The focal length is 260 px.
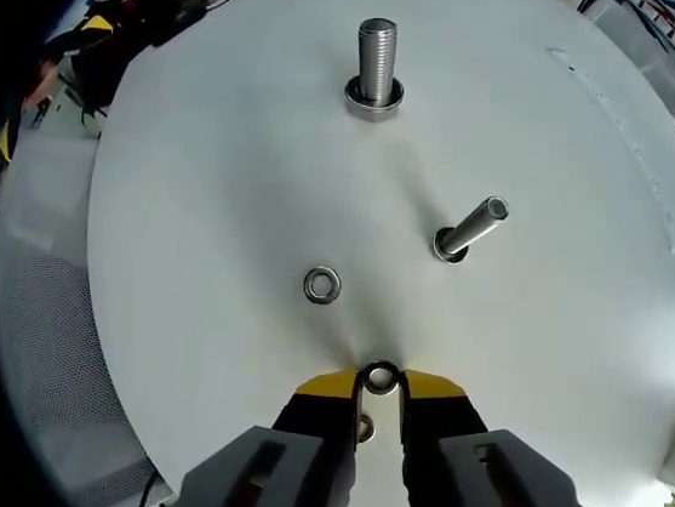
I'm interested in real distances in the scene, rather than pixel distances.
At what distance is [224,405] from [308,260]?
0.105 m

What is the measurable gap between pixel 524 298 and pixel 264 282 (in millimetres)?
150

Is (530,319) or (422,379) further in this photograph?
(530,319)

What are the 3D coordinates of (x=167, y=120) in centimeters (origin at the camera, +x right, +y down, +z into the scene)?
(-16.6, -12.6, 18.3)

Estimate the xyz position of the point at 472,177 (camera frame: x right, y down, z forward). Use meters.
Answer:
(0.081, -0.047, 0.137)

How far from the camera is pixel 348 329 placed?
0.421 ft

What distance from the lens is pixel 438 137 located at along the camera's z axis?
145 millimetres

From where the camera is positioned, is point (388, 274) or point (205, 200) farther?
point (205, 200)

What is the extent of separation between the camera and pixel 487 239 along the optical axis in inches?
5.07

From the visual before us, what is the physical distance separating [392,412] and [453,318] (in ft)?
0.202

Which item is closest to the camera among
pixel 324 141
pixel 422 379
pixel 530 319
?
pixel 422 379

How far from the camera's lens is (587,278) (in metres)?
0.114

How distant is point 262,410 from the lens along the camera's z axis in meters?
0.124

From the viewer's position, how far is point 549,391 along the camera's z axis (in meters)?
0.104

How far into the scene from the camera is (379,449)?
4.41 inches

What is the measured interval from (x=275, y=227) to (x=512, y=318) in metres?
0.145

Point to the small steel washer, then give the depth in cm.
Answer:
[382, 376], 12.1 cm

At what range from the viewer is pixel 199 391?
0.130m
